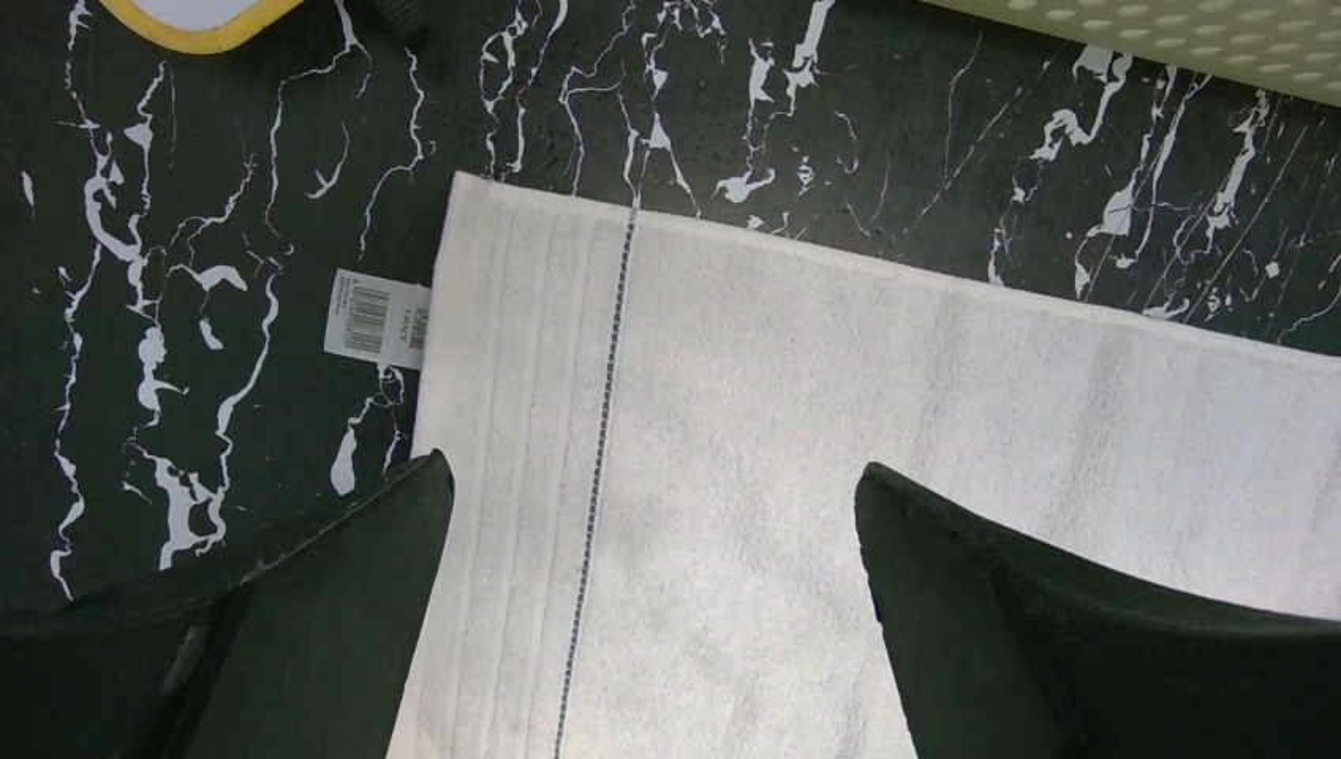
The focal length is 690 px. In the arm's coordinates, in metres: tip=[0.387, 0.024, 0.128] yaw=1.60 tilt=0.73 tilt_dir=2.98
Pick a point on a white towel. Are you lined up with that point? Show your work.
White towel: at (682, 367)
Spot straight below the gripper: (606, 390)
Error right in the image ~ 0.028 m
Error up in the image ~ 0.008 m
Image right, in the arm's axes = (cos(yaw), sin(yaw)) = (cos(1.60), sin(1.60)) = (-0.029, 1.000)
Image up, in the arm's axes = (-sin(yaw), cos(yaw)) = (-1.000, -0.029)
Move = error right * image right + error up * image up = 0.028 * (-0.029, 1.000) + 0.008 * (-1.000, -0.029) = (-0.009, 0.028) m
New position = tip + move = (0.387, 0.024) + (-0.009, 0.028) = (0.378, 0.052) m
Distance to move = sqrt((-0.009)**2 + 0.028**2) = 0.029 m
Lined up (within 0.02 m)? 0.029 >= 0.02, so no
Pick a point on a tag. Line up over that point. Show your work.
Tag: at (378, 307)
Spot straight below the gripper: (606, 390)
Error right in the image ~ -0.080 m
Error up in the image ~ 0.032 m
Image right, in the arm's axes = (cos(yaw), sin(yaw)) = (cos(1.60), sin(1.60)) = (-0.029, 1.000)
Image up, in the arm's axes = (-sin(yaw), cos(yaw)) = (-1.000, -0.029)
Move = error right * image right + error up * image up = -0.080 * (-0.029, 1.000) + 0.032 * (-1.000, -0.029) = (-0.030, -0.081) m
New position = tip + move = (0.387, 0.024) + (-0.030, -0.081) = (0.357, -0.057) m
Distance to move = sqrt((-0.030)**2 + (-0.081)**2) = 0.086 m
Lined up before the move (within 0.02 m)? 0.086 >= 0.02, so no
